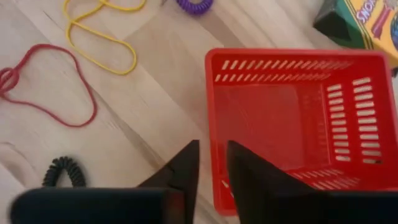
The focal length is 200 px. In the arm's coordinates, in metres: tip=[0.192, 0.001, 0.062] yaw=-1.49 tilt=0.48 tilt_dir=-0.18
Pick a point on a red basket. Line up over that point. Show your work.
Red basket: at (280, 55)
Going straight down, the gripper lands at: (197, 142)
Error right in the image: about 0.056 m
Error up in the image: about 0.067 m
Image right, in the arm's axes = (cos(yaw), sin(yaw)) = (cos(-1.49), sin(-1.49)) = (0.081, -0.997)
Image up, in the arm's axes = (-sin(yaw), cos(yaw)) = (0.997, 0.081)
Move = error right * image right + error up * image up = 0.056 * (0.081, -0.997) + 0.067 * (0.997, 0.081) = (0.071, -0.050) m
Goal = tip + move = (0.192, 0.001) + (0.071, -0.050) = (0.263, -0.049) m
Length of the move = sqrt(0.071^2 + (-0.050)^2) = 0.087 m
Already lined up (within 0.02 m)? 0.087 >= 0.02, so no
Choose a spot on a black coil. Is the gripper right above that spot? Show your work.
Black coil: at (62, 171)
Going straight down, the gripper lands at: (197, 142)
Error right in the image: about -0.113 m
Error up in the image: about -0.024 m
Image right, in the arm's axes = (cos(yaw), sin(yaw)) = (cos(-1.49), sin(-1.49)) = (0.081, -0.997)
Image up, in the arm's axes = (-sin(yaw), cos(yaw)) = (0.997, 0.081)
Move = error right * image right + error up * image up = -0.113 * (0.081, -0.997) + (-0.024) * (0.997, 0.081) = (-0.033, 0.111) m
Goal = tip + move = (0.192, 0.001) + (-0.033, 0.111) = (0.159, 0.112) m
Length of the move = sqrt((-0.033)^2 + 0.111^2) = 0.116 m
Lined up (within 0.02 m)? 0.116 >= 0.02, so no
